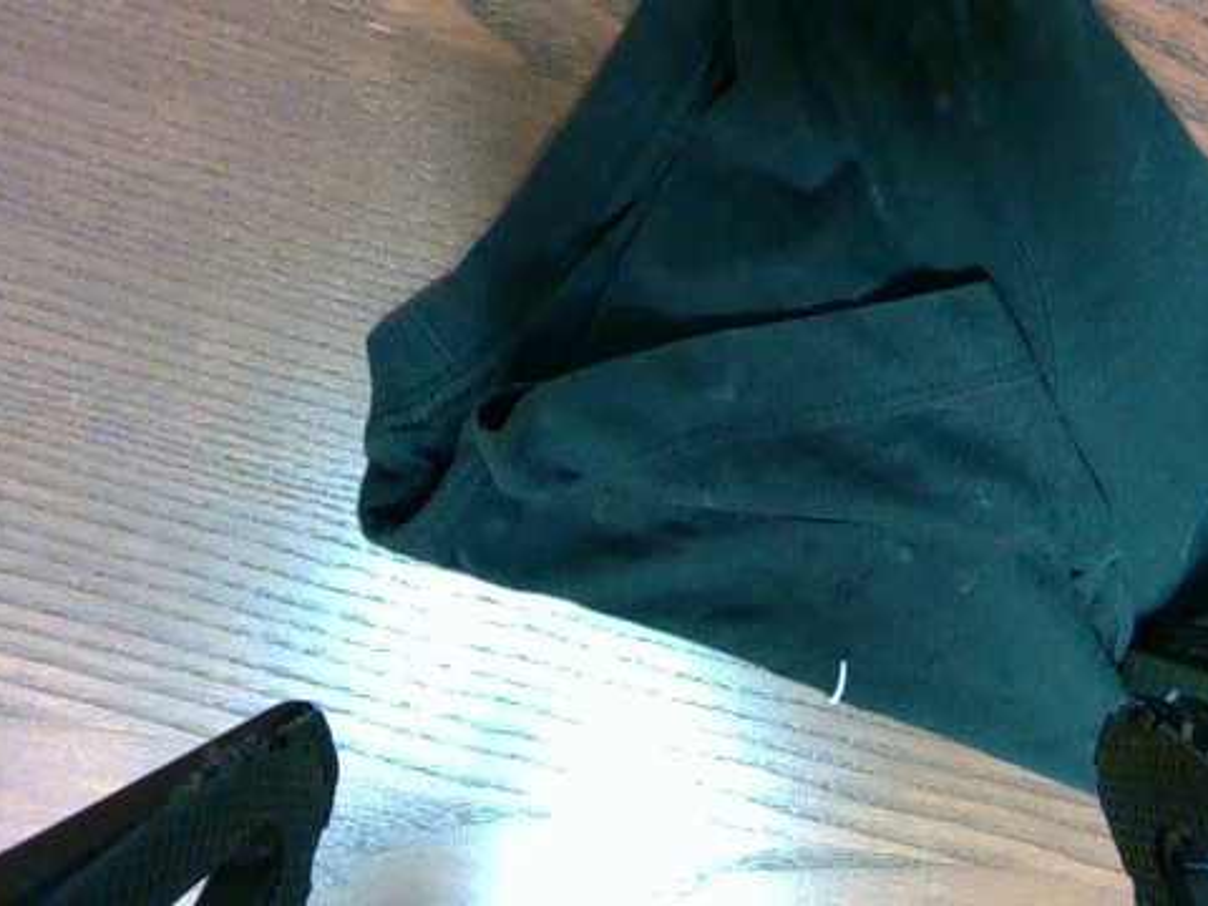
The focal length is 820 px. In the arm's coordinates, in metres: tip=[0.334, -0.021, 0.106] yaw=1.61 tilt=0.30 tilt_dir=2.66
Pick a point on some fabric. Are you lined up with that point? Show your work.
Fabric: at (866, 388)
Where the gripper would land: (651, 510)
Error right in the image ≈ 0.051 m
Error up in the image ≈ 0.029 m
Image right, in the arm's axes = (cos(yaw), sin(yaw)) = (cos(1.61), sin(1.61)) = (-0.039, 0.999)
Image up, in the arm's axes = (-sin(yaw), cos(yaw)) = (-0.999, -0.039)
Move = error right × image right + error up × image up = 0.051 × (-0.039, 0.999) + 0.029 × (-0.999, -0.039) = (-0.031, 0.050) m
New position = tip + move = (0.334, -0.021) + (-0.031, 0.050) = (0.303, 0.029) m
Distance to move = √((-0.031)² + 0.050²) = 0.059 m
Lined up (within 0.02 m)? 0.059 ≥ 0.02, so no
